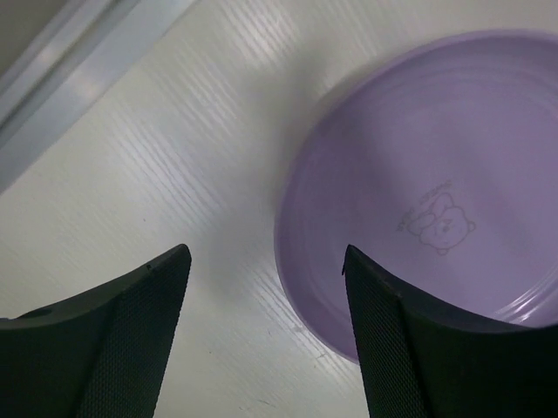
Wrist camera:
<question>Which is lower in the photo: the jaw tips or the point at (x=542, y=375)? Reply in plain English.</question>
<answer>In the photo, the point at (x=542, y=375) appears lower than the jaw tips.</answer>
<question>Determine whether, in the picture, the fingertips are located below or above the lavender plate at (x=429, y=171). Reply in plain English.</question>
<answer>In the picture, the fingertips are below the lavender plate at (x=429, y=171).</answer>
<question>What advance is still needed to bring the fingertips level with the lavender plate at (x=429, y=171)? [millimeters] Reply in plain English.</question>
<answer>57 mm.</answer>
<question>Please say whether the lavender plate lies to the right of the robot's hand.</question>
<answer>Yes</answer>
